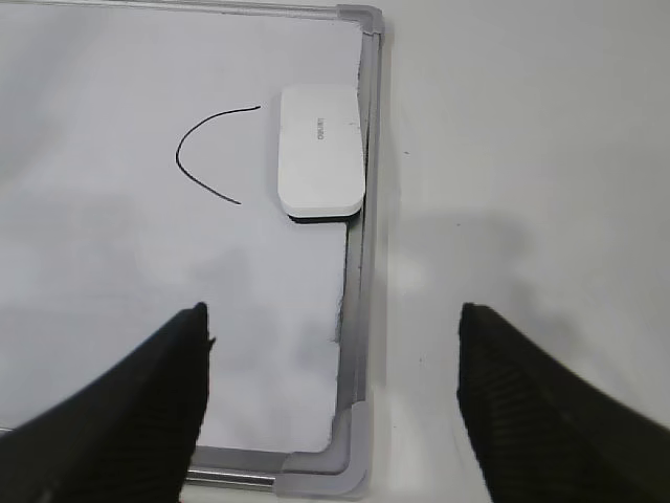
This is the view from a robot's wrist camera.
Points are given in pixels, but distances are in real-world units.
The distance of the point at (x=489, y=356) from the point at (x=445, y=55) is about 445 millimetres.
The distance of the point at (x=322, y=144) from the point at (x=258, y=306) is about 130 millimetres.
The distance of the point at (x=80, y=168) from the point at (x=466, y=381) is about 374 millimetres.
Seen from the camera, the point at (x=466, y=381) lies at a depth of 114 millimetres.
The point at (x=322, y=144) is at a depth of 379 millimetres.
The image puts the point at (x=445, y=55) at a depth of 493 millimetres.
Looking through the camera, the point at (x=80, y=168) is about 399 millimetres away.
